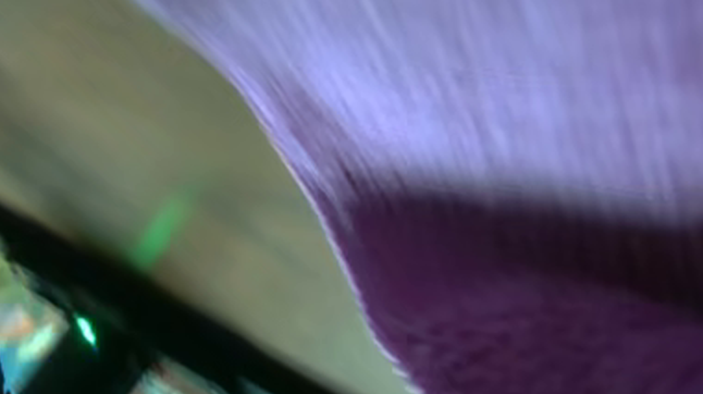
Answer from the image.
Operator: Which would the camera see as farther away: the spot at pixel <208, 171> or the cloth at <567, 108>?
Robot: the spot at pixel <208, 171>
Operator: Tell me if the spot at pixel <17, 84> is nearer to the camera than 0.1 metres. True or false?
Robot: false
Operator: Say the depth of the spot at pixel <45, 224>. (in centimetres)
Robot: 34.7 centimetres
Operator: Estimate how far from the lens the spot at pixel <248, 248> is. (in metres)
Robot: 0.169 metres
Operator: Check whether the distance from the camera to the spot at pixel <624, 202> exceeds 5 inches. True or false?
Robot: false
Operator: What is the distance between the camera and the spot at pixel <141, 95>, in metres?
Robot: 0.117 metres
